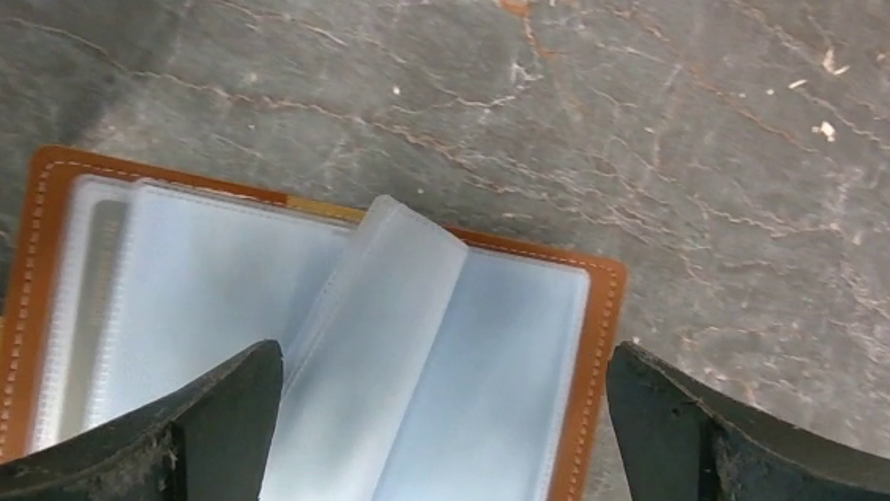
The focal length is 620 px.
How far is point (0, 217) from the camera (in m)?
0.148
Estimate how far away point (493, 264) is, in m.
0.170
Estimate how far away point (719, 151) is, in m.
0.215
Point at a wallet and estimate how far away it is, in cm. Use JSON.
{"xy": [448, 349], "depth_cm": 17.0}
